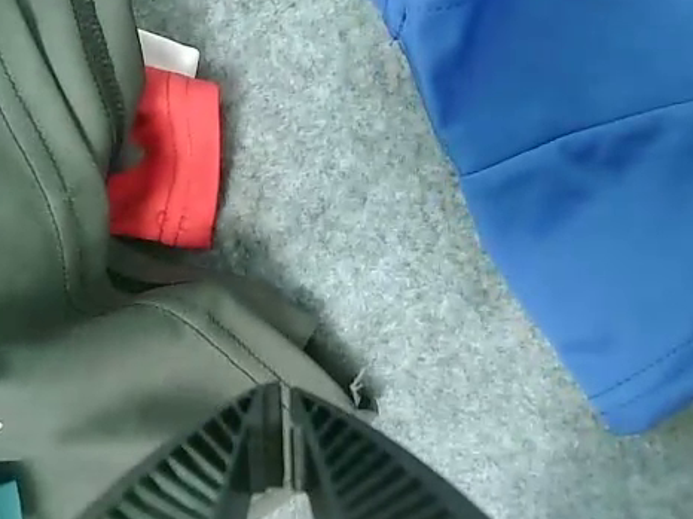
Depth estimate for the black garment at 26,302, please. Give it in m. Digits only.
0.191

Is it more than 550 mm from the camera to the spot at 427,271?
No

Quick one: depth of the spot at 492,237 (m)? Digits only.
0.230

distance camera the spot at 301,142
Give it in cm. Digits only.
24.4

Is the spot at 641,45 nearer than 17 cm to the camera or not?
No

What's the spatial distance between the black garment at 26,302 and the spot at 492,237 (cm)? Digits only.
14.9

